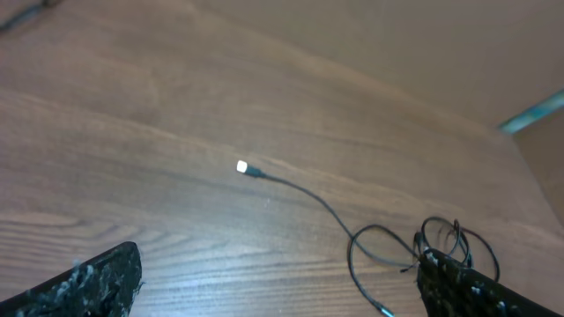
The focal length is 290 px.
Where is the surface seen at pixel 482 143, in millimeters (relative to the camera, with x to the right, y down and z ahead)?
(624, -50, 887)

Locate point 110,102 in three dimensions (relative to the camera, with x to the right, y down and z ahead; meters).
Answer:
(-0.268, -0.088, 0.442)

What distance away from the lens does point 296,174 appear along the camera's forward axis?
1.704ft

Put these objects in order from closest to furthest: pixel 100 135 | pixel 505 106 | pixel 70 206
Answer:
pixel 70 206 → pixel 100 135 → pixel 505 106

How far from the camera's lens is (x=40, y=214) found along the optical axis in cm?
33.2

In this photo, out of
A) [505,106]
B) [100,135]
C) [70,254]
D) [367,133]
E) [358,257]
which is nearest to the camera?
[70,254]

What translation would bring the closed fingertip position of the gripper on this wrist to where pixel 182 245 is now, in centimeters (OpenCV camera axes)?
(-13.2, 8.1, 28.3)

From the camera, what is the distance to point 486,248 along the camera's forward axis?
0.631 meters

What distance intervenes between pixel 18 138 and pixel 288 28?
0.579 m

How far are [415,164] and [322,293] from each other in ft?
1.355

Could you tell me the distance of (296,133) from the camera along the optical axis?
22.63 inches

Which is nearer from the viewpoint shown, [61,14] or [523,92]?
[61,14]

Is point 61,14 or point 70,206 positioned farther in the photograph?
point 61,14

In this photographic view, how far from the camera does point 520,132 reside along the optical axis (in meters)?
0.985

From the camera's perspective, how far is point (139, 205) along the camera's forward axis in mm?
382

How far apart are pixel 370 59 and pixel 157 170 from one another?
2.066 ft

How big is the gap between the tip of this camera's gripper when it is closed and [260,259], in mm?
336

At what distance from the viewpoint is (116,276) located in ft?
0.267

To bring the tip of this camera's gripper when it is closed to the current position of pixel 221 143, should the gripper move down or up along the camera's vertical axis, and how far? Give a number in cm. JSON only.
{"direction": "up", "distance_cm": 6.1}

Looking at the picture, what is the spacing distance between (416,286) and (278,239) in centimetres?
26.7

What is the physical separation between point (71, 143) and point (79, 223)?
11.7 centimetres

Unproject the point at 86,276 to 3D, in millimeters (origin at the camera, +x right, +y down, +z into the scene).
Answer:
(-48, 29, 70)

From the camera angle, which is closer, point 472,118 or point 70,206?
point 70,206

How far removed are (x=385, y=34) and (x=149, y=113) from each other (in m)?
0.594

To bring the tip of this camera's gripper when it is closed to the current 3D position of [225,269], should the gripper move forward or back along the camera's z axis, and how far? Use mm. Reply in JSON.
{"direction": "forward", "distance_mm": 290}

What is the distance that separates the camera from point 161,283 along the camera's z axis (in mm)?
346

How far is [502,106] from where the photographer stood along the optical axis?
91.2cm
